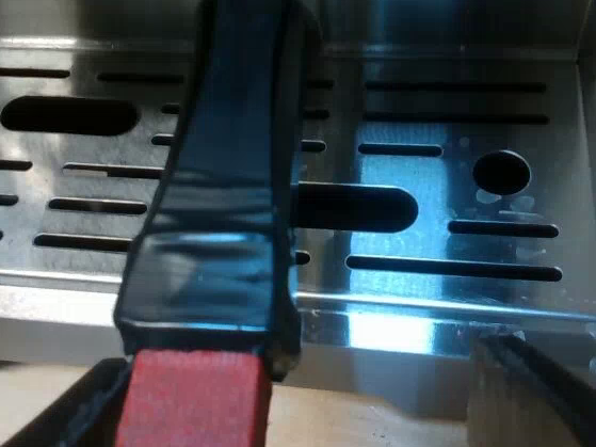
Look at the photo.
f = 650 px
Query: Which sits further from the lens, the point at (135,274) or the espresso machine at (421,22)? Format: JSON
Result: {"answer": "espresso machine at (421,22)"}
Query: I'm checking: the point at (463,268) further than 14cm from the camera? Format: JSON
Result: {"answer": true}
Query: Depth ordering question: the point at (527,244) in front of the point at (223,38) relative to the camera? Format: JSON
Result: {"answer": false}
